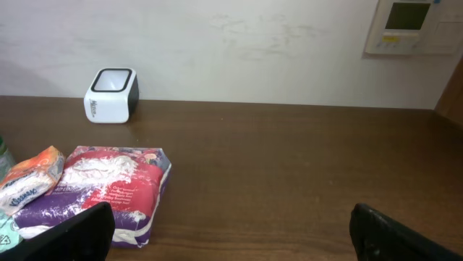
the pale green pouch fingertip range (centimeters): 27.3
